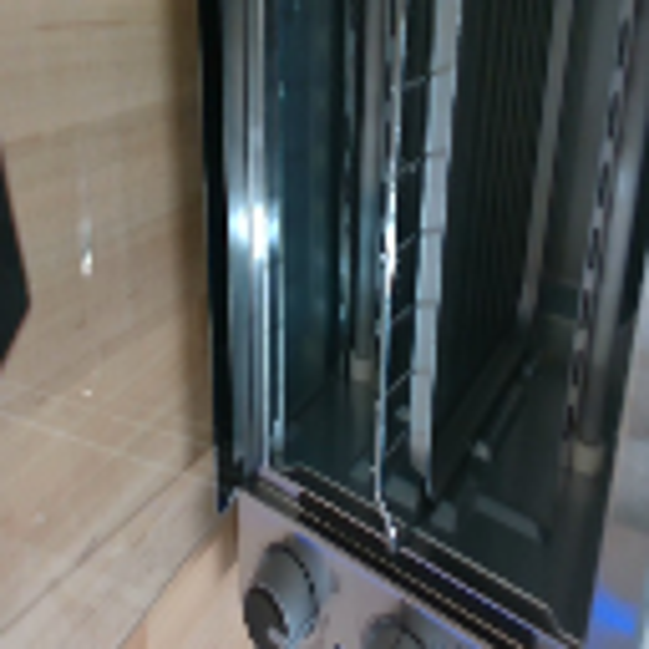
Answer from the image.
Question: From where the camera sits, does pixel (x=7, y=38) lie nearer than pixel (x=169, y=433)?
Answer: yes

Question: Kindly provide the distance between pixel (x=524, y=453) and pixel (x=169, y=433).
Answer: Estimated: 19.9 cm.

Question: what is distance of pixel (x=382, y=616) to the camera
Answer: That's 31.0 cm.

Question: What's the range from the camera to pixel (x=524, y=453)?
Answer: It's 36.2 cm away.

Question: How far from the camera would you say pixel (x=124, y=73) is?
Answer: It's about 24.9 cm away.

